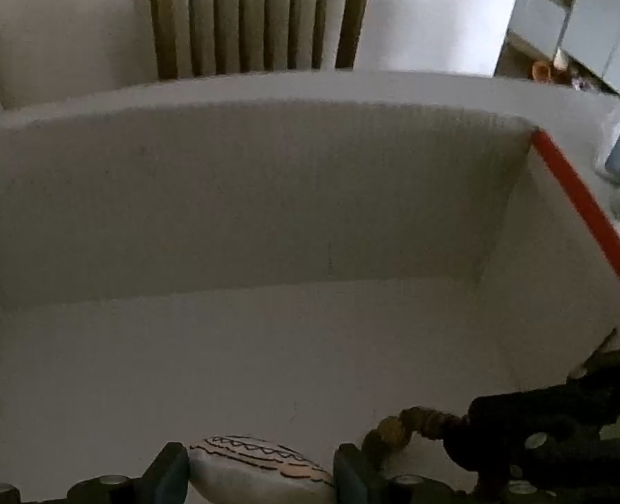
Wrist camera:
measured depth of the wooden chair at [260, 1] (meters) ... 0.960
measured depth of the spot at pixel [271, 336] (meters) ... 0.252
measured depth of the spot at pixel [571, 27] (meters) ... 2.271
